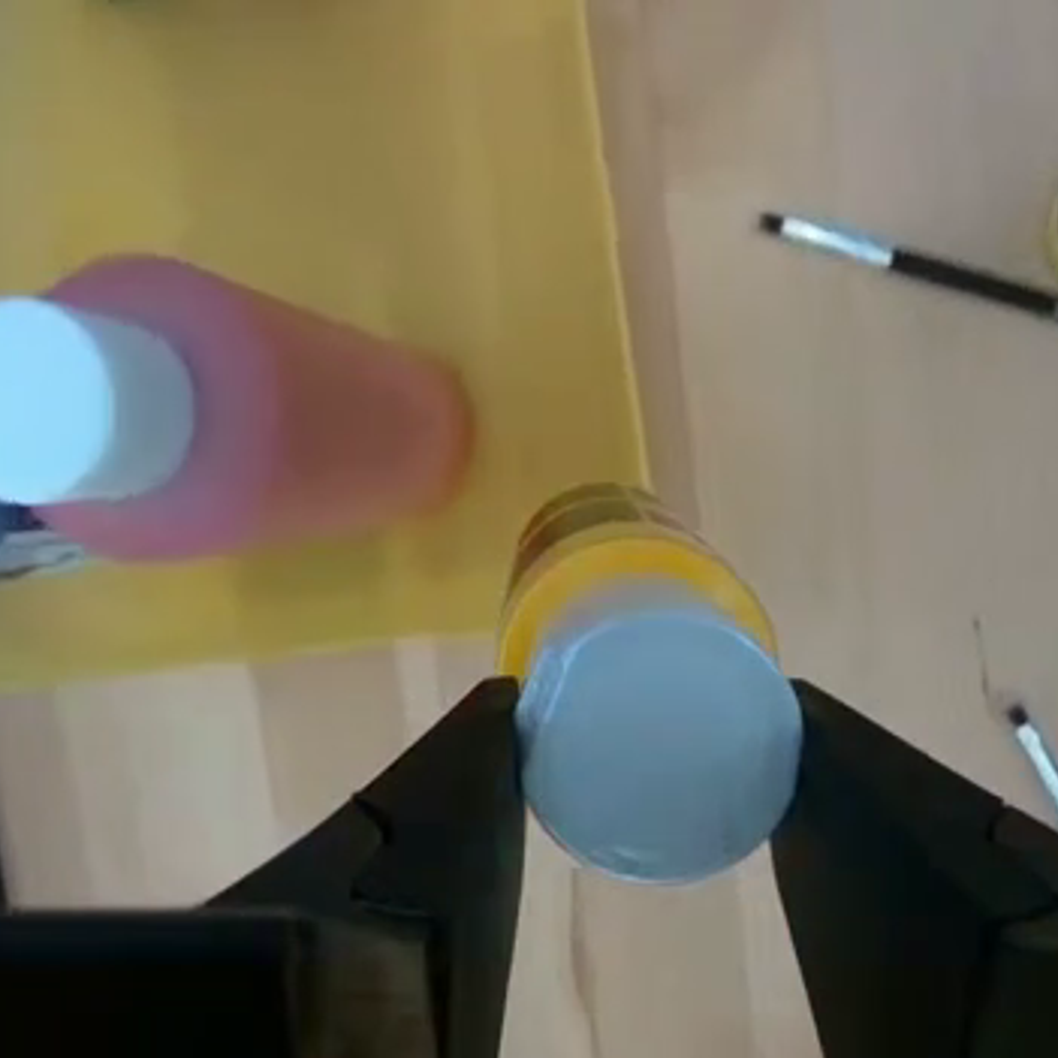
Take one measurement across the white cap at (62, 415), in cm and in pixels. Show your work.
Real span ≈ 2.6 cm
Opposite edges: (42, 502), (87, 314)
Apparent span = √((87 - 42)² + (502 - 314)²) = 193 px
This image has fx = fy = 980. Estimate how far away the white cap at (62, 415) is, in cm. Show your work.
Distance from the camera = focal length × real span / apparent span = 980 × 2.6 / 193 = 13.2 cm
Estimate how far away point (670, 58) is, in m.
0.268
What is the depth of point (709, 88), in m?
0.267
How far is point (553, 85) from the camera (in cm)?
27.3
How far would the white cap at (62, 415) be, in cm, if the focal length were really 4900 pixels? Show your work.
Distance from the camera = focal length × real span / apparent span = 4900 × 2.6 / 193 = 66.0 cm
